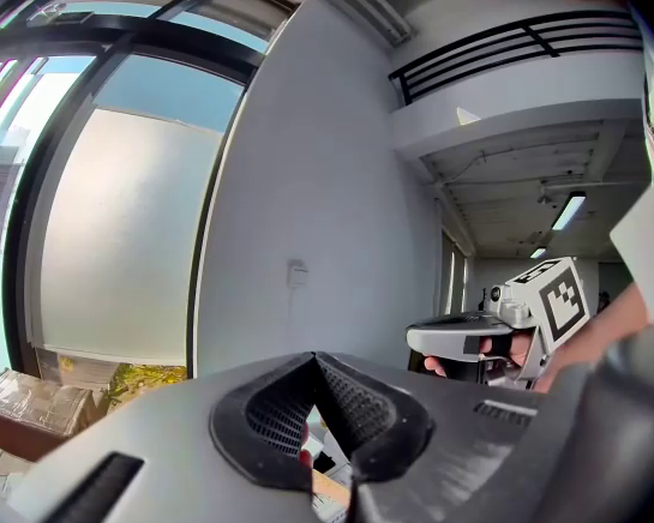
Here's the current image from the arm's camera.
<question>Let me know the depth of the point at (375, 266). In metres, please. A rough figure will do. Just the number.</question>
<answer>1.11</answer>
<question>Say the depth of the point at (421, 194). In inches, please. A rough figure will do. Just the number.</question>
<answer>68</answer>
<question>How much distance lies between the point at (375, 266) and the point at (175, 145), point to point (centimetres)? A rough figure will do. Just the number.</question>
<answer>129</answer>
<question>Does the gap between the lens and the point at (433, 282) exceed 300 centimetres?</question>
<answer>No.</answer>
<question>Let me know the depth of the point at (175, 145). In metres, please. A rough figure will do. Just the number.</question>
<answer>0.63</answer>
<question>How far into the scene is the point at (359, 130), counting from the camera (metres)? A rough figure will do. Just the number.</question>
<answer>1.07</answer>
